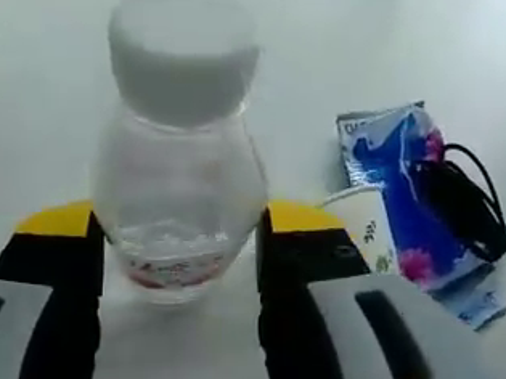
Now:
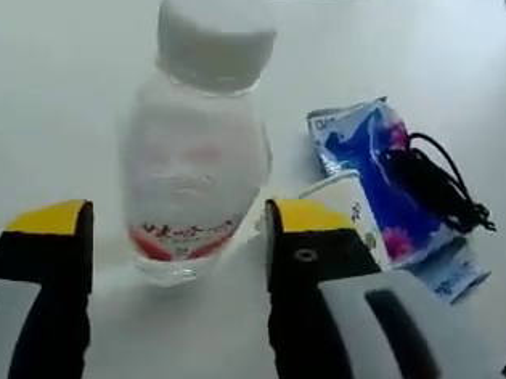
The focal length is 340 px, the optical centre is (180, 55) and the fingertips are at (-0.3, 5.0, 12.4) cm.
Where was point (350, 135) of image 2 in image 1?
[381, 142]
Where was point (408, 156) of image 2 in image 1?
[441, 169]
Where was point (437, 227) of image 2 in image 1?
[462, 253]
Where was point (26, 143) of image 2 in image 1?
[47, 137]
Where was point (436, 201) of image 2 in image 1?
[464, 224]
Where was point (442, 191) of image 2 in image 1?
[474, 212]
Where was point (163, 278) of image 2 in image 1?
[163, 298]
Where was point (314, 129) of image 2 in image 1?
[343, 133]
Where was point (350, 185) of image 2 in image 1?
[371, 199]
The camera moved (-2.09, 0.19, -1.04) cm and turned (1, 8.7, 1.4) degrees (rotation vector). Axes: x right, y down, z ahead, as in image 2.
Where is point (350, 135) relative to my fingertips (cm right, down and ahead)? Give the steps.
Same point in image 1: (381, 142)
Lens distortion: too large to triangulate
Depth by eye ≈ 24.5 cm
Right of the camera ≈ 13.8 cm
Down from the camera ≈ 6.5 cm
Offset = (right, down, depth) − fingertips = (13.8, 6.5, 24.5) − (-0.3, 5.0, 12.4) = (14.1, 1.5, 12.1) cm
Between the fingers? no
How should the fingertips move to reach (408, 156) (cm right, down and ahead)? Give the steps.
Same point in image 1: (441, 169)
Lens distortion: too large to triangulate
Depth by eye ≈ 21.2 cm
Right of the camera ≈ 17.8 cm
Down from the camera ≈ 7.9 cm
Offset = (right, down, depth) − fingertips = (17.8, 7.9, 21.2) − (-0.3, 5.0, 12.4) = (18.1, 2.9, 8.8) cm
Between the fingers? no
